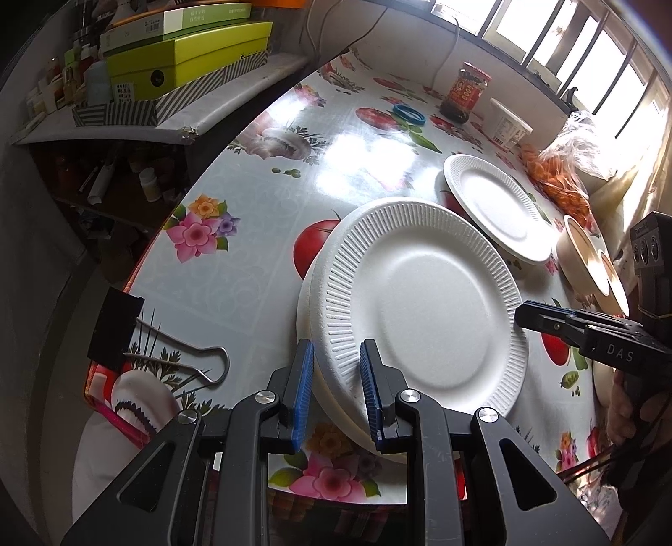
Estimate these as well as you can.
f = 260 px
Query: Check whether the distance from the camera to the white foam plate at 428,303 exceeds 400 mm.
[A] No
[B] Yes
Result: [A]
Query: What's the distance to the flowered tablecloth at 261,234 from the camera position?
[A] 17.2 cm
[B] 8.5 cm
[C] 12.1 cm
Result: [A]
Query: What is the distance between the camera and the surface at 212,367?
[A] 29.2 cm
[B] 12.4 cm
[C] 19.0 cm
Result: [B]
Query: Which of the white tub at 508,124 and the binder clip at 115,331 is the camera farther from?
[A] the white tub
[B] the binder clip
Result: [A]
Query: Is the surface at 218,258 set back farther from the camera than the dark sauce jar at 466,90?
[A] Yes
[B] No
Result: [B]
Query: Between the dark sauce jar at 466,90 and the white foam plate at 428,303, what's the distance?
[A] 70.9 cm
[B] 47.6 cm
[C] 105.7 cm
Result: [B]
